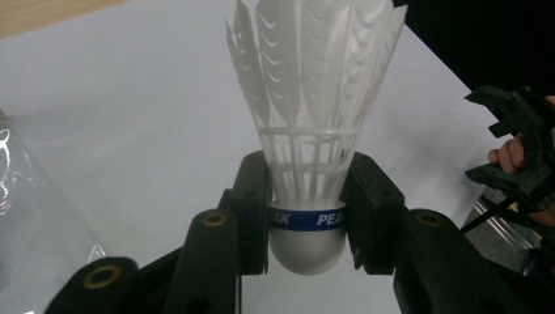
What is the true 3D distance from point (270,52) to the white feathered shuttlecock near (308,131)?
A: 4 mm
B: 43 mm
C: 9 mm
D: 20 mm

D

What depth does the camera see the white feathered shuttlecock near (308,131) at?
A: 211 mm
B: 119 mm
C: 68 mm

C

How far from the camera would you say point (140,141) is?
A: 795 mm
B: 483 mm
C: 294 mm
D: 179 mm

C

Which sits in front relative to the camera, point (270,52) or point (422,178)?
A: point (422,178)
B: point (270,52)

B

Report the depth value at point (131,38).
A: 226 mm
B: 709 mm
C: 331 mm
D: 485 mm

C

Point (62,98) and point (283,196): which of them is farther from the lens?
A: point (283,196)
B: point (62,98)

B

